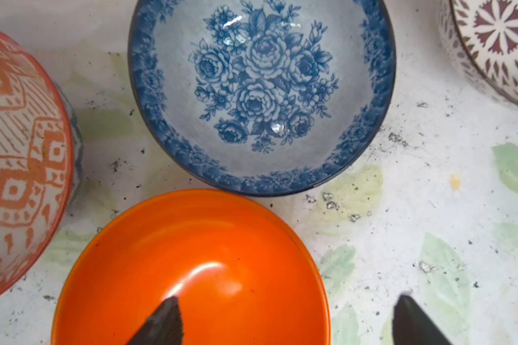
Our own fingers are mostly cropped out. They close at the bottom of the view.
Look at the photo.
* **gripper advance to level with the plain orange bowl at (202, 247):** 77 mm
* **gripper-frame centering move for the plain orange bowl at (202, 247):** left 46 mm / down 51 mm
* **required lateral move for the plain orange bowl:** left
